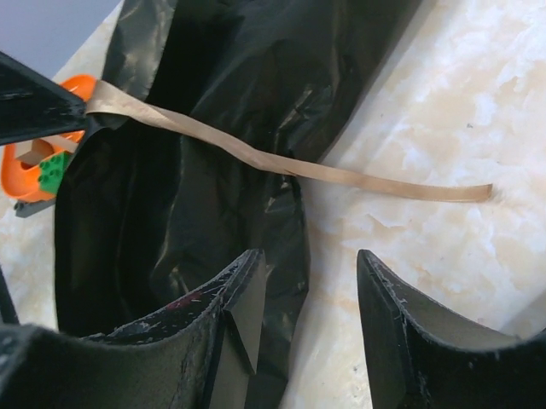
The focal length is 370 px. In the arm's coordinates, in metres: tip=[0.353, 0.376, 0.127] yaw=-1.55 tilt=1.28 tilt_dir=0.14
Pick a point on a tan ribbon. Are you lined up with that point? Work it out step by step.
Tan ribbon: at (111, 101)
Spot straight below the gripper: (368, 296)
Gap right in the picture ≈ -0.102 m
Gap up in the picture ≈ 0.085 m
Picture right, in the arm's axes = (cos(yaw), sin(yaw)) = (cos(-1.55), sin(-1.55)) = (0.021, -1.000)
Picture up, in the arm's axes = (-sin(yaw), cos(yaw)) = (1.000, 0.021)
Move = gap right · picture right + gap up · picture up = -0.102 · (0.021, -1.000) + 0.085 · (1.000, 0.021) = (0.083, 0.104) m
New position = tip + move = (0.353, 0.376) + (0.083, 0.104) = (0.436, 0.480) m
Length of the move = √(0.083² + 0.104²) = 0.133 m
Lined up (within 0.02 m)? 0.133 ≥ 0.02, so no
